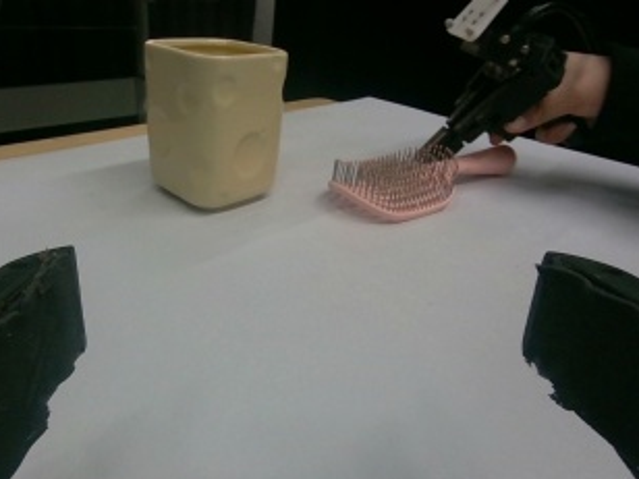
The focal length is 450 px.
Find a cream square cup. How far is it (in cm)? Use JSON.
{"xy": [214, 77], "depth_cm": 28.3}
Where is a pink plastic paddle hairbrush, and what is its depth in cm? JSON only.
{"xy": [397, 183], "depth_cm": 37.5}
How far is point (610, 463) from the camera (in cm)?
17.9
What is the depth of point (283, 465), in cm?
16.7
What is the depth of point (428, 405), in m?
0.197
